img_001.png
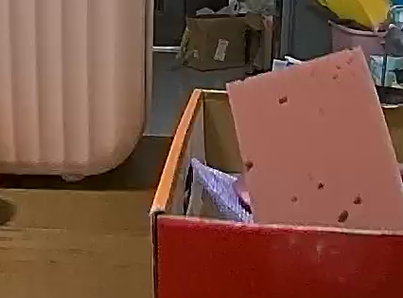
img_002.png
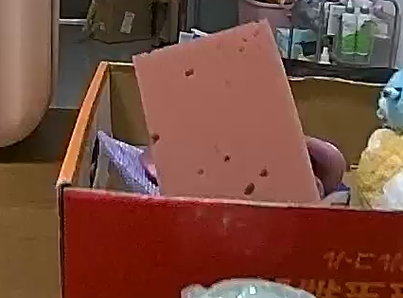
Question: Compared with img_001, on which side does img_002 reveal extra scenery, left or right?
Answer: right

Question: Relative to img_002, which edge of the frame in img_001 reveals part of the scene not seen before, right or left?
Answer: left

